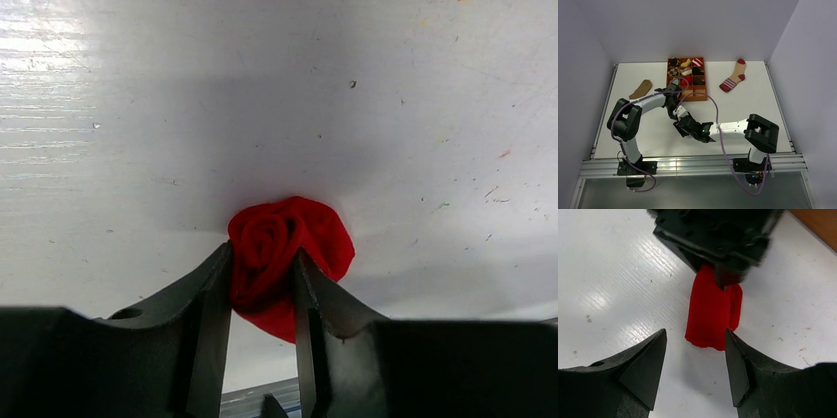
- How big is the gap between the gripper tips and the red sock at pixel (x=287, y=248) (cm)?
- 1.4 cm
